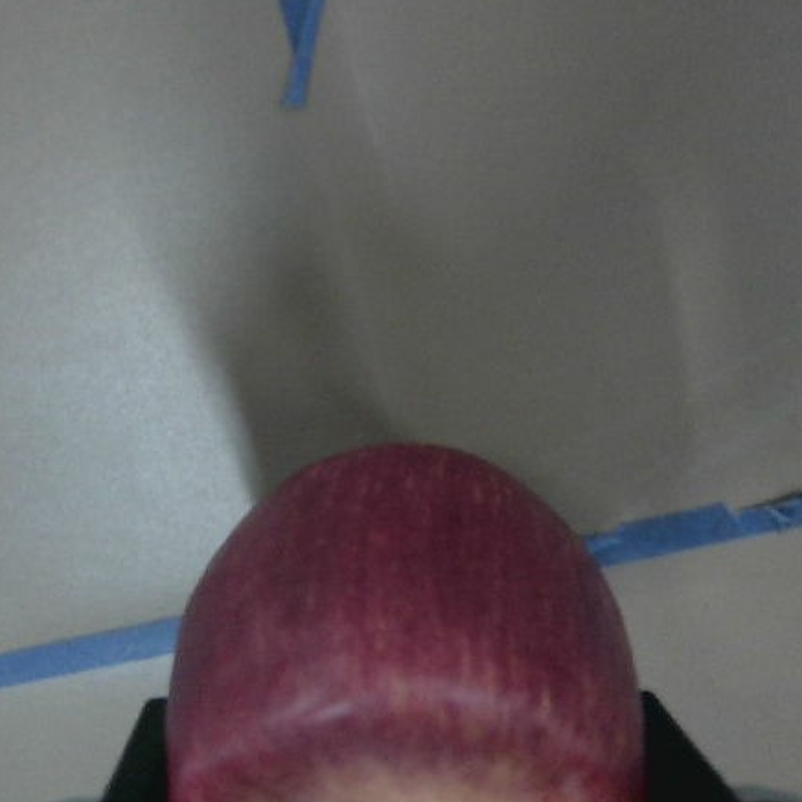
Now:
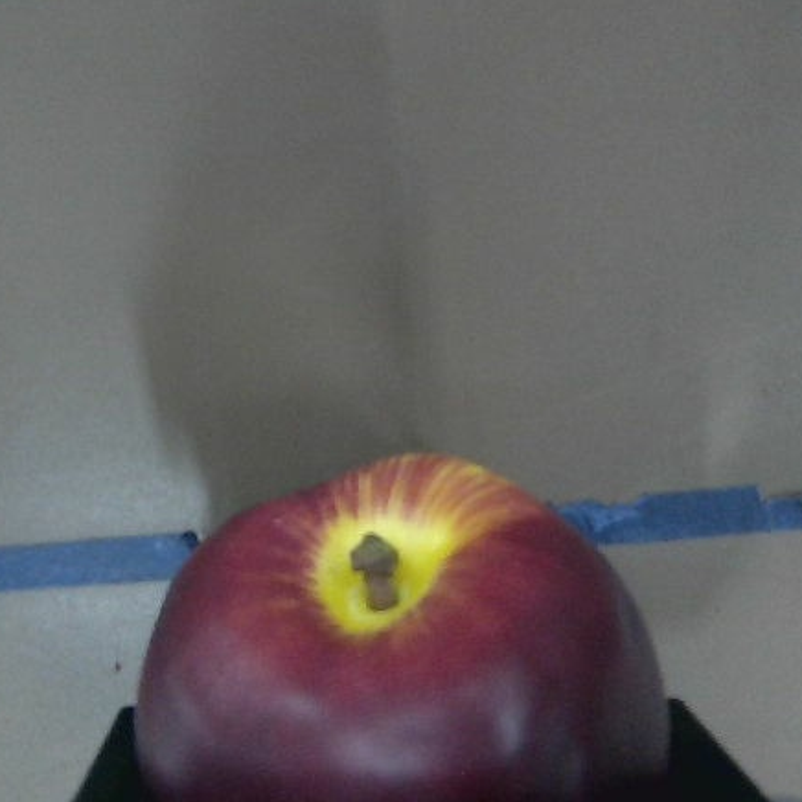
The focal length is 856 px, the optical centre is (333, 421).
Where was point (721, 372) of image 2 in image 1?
[674, 414]
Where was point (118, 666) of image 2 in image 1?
hidden
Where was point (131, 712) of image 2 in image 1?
on the gripper
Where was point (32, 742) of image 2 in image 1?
hidden
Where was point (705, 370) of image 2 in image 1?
[659, 415]
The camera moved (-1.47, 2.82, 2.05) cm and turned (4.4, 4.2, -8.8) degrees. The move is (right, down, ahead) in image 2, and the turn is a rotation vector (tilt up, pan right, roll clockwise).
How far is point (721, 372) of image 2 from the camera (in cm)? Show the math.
In image 1: (674, 414)
Lens distortion: small
Corrected for the turn = (674, 414) rotated by (-4.4, -4.2, 8.8) degrees = (597, 525)
Parallax in y = 525 - 372 = 153 px
Pixels from centre = 525 - 421 = 104 px
Depth = (focal length * move down - pixels from centre * move ahead) / parallax = (856 * 2.82 - 104 * 2.05) / 153 = (2413.92 - 213.2) / 153 = 2200.72 / 153 = 14.4 cm
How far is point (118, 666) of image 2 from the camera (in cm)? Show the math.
In image 1: hidden, so can't triangulate
Estimated depth: about 17.2 cm
